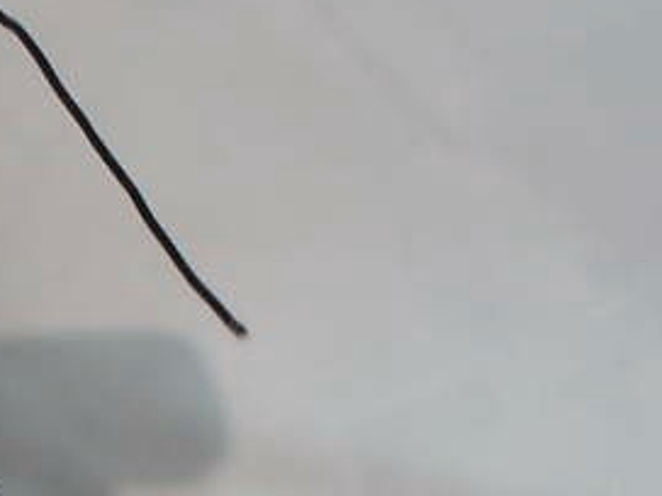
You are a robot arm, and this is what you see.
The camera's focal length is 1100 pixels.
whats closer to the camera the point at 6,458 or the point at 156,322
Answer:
The point at 156,322.
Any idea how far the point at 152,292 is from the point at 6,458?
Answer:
0.058 meters.
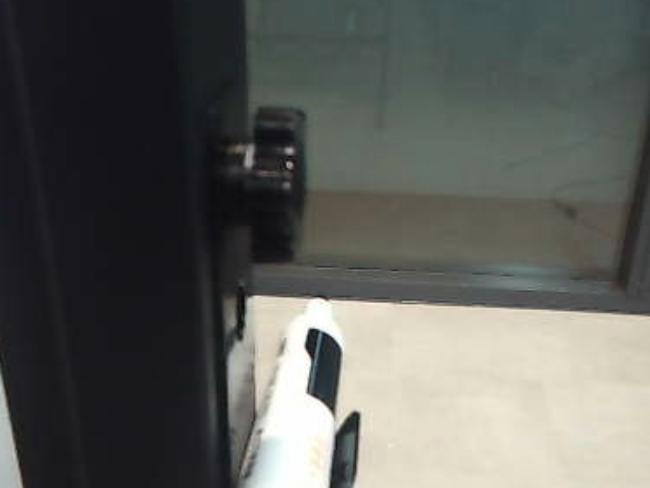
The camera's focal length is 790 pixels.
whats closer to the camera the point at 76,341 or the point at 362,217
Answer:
The point at 76,341.
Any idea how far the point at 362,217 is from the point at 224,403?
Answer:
1.795 meters.
